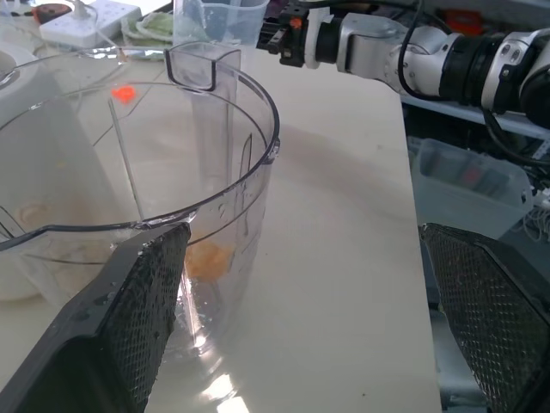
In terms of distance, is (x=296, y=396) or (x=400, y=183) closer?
(x=296, y=396)

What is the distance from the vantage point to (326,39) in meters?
0.37

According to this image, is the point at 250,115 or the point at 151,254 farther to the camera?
the point at 250,115

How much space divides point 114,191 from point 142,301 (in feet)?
0.66

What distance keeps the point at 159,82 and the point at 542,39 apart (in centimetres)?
30.6

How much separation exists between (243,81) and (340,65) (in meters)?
0.24

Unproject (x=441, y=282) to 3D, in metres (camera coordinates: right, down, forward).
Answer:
(0.046, 0.021, 0.093)

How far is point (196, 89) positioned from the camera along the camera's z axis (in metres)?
0.20

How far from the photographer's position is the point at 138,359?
0.07m

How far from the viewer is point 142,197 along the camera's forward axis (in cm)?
25.6

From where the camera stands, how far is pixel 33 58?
0.23 m

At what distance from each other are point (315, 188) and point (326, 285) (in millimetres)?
130

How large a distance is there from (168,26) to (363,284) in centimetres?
57.1

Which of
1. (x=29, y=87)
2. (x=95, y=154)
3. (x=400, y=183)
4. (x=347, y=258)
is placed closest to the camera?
(x=29, y=87)

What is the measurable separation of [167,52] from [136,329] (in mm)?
171

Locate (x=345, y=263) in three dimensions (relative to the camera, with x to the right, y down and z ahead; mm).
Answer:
(70, 54, 327)

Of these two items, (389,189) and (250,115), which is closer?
(250,115)

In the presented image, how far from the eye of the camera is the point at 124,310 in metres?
0.06

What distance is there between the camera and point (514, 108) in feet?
0.98

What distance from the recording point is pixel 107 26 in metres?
0.59

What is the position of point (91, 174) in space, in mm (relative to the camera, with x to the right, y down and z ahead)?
(-119, -22, 224)

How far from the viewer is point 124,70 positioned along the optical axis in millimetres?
195

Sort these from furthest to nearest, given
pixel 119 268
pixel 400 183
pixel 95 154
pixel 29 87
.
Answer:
1. pixel 400 183
2. pixel 95 154
3. pixel 29 87
4. pixel 119 268
